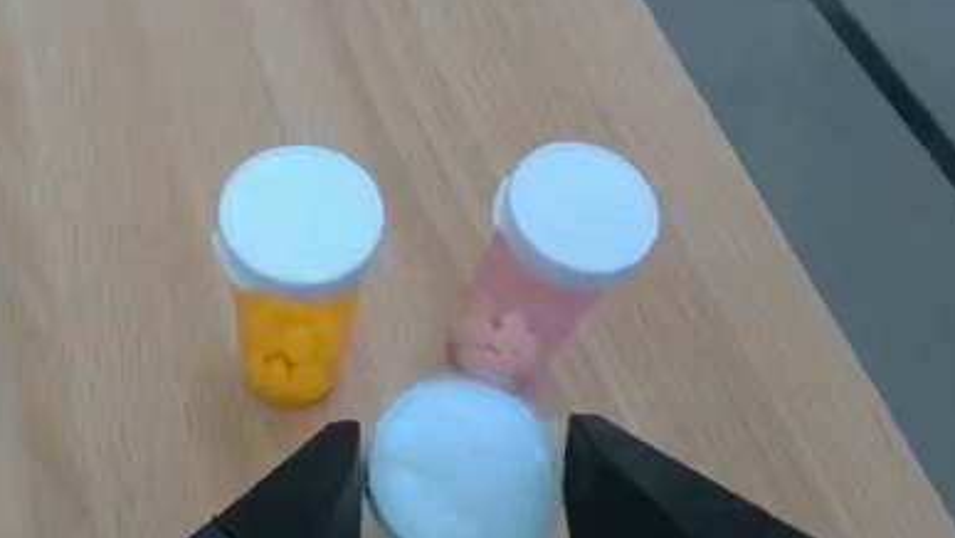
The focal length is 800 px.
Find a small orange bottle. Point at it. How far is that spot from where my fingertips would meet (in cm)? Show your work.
Where the fingertips would meet: pixel (465, 455), depth: about 10.9 cm
Small orange bottle: pixel (297, 238), depth: about 12.5 cm
Forward = object depth - fingertip depth = 12.5 - 10.9 = 1.6 cm
Right of the fingertips: about -2.5 cm
Down from the fingertips: about -3.1 cm
Distance = sqrt(forward^2 + right^2 + down^2) = sqrt(1.6^2 + (-2.5)^2 + (-3.1)^2) = 4.3 cm
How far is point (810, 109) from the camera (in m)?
1.63
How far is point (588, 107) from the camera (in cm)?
22.7
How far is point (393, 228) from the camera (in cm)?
20.1
